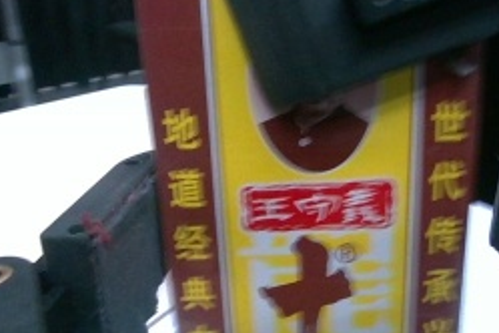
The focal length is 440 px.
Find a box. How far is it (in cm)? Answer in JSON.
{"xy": [319, 191], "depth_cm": 7.3}
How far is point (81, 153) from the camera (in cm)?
31.4
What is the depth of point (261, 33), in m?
0.056
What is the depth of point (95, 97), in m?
0.320
